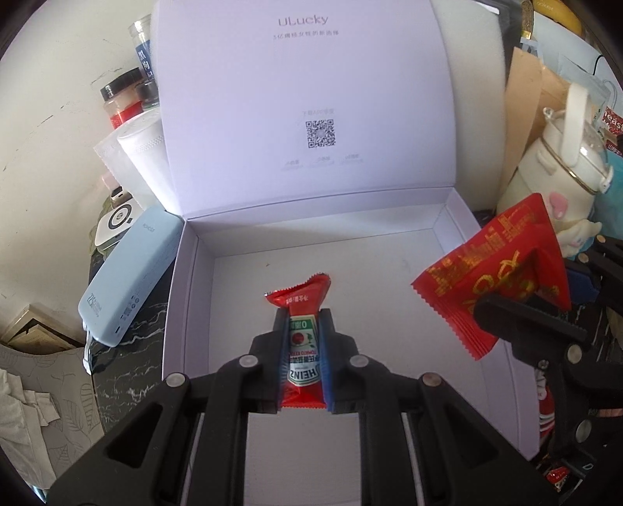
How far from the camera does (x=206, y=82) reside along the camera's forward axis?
127mm

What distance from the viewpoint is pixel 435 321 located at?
163 mm

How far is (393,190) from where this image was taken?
16.9cm

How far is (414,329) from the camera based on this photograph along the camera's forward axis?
163mm

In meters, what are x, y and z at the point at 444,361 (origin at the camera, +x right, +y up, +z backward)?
(0.107, -0.085, -0.145)

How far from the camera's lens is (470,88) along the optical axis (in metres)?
0.134

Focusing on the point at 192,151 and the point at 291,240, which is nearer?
the point at 192,151

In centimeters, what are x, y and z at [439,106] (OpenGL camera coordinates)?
(10.4, 11.0, -13.7)

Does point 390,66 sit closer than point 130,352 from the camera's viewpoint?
Yes

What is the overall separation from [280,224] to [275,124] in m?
0.078

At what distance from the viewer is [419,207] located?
0.184 metres

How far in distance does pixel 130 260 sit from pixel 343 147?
0.218 metres

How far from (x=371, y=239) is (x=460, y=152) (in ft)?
0.394

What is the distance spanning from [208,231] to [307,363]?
0.436ft

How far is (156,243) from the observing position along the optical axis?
201mm

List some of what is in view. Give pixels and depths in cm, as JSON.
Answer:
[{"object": "dark marbled tabletop", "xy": [132, 350], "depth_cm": 17.0}, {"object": "Heinz ketchup packet", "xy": [302, 343], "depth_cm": 10.6}, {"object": "open white box", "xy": [389, 272], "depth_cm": 19.1}]

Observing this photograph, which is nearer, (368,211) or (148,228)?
(368,211)

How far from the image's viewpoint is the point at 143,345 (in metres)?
0.173
